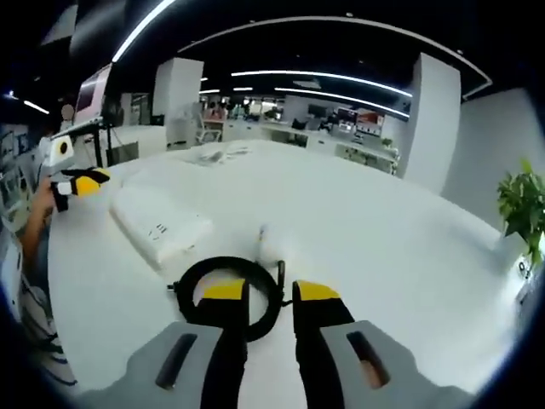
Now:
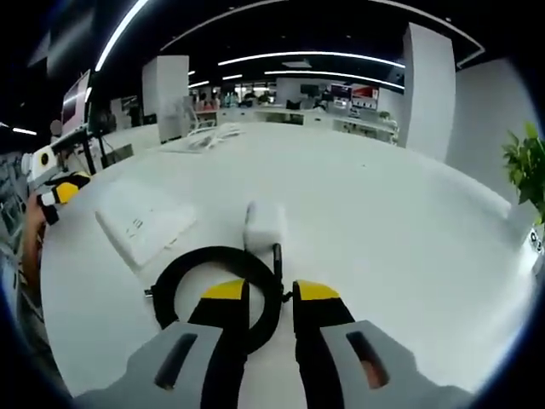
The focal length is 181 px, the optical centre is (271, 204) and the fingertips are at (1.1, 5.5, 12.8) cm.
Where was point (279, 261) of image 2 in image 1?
[282, 275]
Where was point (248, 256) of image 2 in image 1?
[257, 267]
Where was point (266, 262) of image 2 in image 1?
[272, 274]
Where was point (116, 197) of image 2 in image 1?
[135, 199]
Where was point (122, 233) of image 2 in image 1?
[143, 234]
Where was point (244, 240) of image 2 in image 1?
[256, 255]
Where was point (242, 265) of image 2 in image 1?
[251, 274]
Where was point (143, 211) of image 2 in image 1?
[163, 217]
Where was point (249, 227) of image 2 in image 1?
[261, 245]
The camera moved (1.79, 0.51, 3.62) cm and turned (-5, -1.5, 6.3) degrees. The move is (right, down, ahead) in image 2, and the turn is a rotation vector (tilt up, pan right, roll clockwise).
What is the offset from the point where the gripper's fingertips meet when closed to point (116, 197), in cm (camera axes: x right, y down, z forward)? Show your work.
Same point in image 1: (135, 199)
Lens distortion: too large to triangulate
Depth by eye ~ 18.9 cm
Right of the camera ~ -22.4 cm
Down from the camera ~ -1.0 cm
From the fingertips = (right, down, depth) - fingertips = (-22.4, -1.0, 18.9) - (1.1, 5.5, 12.8) = (-23.5, -6.5, 6.1) cm
Would the fingertips close on that exact spot? no
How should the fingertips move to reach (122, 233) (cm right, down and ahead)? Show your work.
Same point in image 1: (143, 234)
Lens distortion: too large to triangulate
Depth by eye ~ 14.1 cm
Right of the camera ~ -15.8 cm
Down from the camera ~ 3.0 cm
From the fingertips = (right, down, depth) - fingertips = (-15.8, 3.0, 14.1) - (1.1, 5.5, 12.8) = (-16.9, -2.5, 1.3) cm
Would the fingertips close on that exact spot? no
